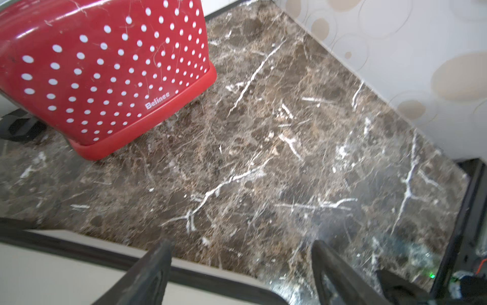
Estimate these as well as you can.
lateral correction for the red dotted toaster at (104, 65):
Left
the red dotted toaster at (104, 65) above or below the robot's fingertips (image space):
Above
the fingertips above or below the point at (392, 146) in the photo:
Below
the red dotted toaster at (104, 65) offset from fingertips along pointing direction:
154mm
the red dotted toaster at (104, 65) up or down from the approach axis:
Up
